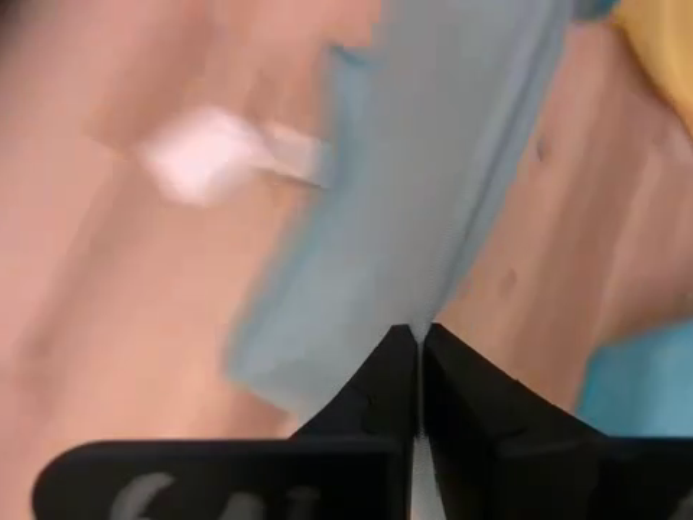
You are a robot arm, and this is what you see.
viewer distance to the point at x=523, y=122: 255 mm
depth to the point at x=646, y=91: 259 mm
lens-to-point at x=9, y=75 distance: 257 mm
real distance the point at x=523, y=122 to the point at x=620, y=48: 77 mm
camera-to-point at x=78, y=226 distance: 245 mm
distance from camera to the point at x=237, y=207: 247 mm
